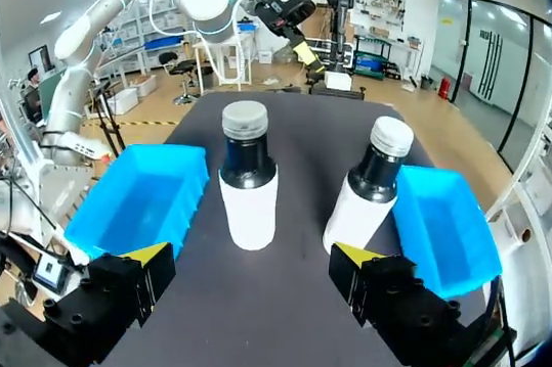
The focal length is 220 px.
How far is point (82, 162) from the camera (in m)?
0.460
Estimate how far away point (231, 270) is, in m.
0.268
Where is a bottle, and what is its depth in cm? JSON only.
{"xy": [368, 194], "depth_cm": 19.2}
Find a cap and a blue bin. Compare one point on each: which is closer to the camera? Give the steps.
Cap: pixel (245, 118), depth ≈ 17.1 cm
Blue bin: pixel (142, 204), depth ≈ 33.6 cm
Comparison: 17.1 < 33.6
Answer: cap
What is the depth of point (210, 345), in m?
0.190
